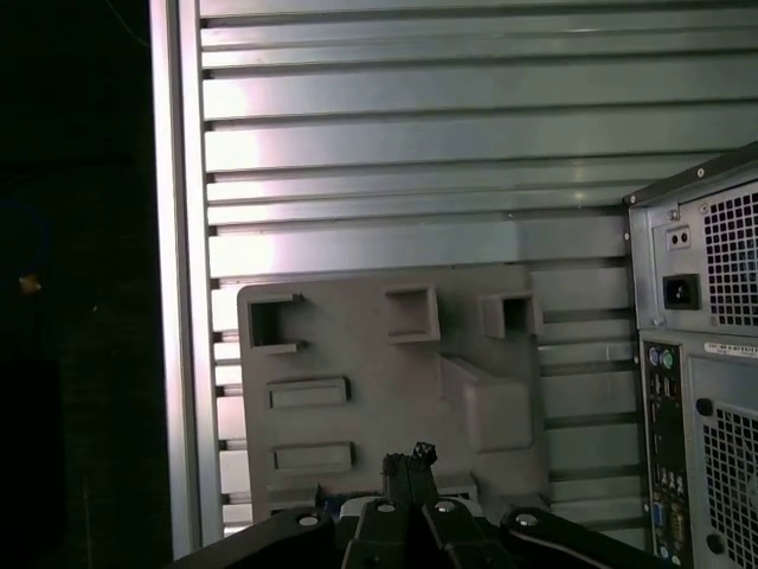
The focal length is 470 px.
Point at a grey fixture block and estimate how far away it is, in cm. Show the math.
Location: (501, 323)
Opposite edges: (481, 317), (542, 313)
Apparent span = √((542 - 481)² + (317 - 313)²) = 61 px
True span ≈ 4.2 cm
Distance = focal length × true span / apparent span = 470 × 4.2 / 61 = 32.4 cm
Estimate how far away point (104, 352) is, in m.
1.155
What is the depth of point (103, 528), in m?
1.134
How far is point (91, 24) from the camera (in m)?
1.201
